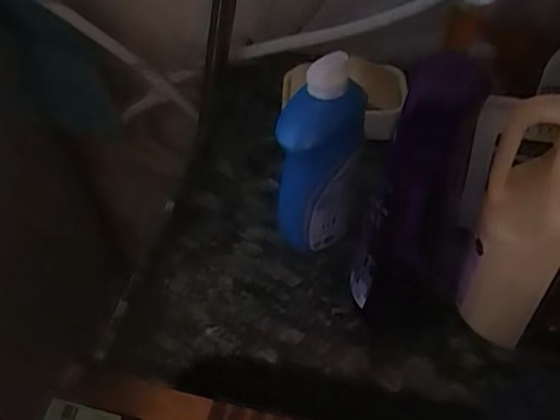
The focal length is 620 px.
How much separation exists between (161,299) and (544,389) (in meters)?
0.324

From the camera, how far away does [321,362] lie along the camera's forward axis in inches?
20.94

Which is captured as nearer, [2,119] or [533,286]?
[533,286]

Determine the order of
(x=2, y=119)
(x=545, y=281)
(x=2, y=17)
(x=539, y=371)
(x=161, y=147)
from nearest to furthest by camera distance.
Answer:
(x=545, y=281) → (x=539, y=371) → (x=2, y=17) → (x=2, y=119) → (x=161, y=147)

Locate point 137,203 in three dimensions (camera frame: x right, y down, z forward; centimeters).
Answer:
(-22.8, -1.0, 99.0)

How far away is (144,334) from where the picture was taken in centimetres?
54.2

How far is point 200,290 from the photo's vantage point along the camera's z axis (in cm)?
57.5

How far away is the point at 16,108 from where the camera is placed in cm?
74.2

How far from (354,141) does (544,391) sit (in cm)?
24.8

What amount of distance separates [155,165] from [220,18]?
378mm

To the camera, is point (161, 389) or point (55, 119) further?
point (55, 119)

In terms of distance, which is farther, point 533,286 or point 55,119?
point 55,119

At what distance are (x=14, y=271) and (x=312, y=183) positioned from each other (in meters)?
0.442

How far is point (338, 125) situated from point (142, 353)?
0.259 meters

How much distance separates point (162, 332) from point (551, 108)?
353mm

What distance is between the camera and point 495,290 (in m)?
0.497

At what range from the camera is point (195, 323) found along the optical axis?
55.7cm

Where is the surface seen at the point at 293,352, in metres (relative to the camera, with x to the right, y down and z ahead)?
(0.011, 0.124, 0.542)

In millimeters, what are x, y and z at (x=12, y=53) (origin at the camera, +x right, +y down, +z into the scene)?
(-301, -176, 687)

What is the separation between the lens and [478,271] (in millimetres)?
494

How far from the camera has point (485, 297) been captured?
50.9cm

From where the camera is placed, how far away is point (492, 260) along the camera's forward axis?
475 mm

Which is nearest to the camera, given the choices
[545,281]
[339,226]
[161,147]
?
[545,281]
